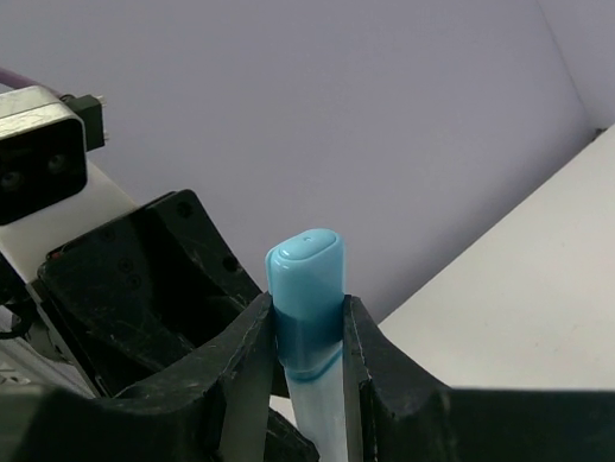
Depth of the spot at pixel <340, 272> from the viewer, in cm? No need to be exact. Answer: 14
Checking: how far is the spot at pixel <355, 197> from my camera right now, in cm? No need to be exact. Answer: 81
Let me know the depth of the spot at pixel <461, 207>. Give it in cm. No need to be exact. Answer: 86
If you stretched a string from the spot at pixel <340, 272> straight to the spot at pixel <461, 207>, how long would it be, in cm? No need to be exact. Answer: 78
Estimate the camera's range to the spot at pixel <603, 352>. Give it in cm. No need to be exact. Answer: 51
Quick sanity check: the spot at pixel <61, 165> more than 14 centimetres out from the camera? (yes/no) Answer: yes
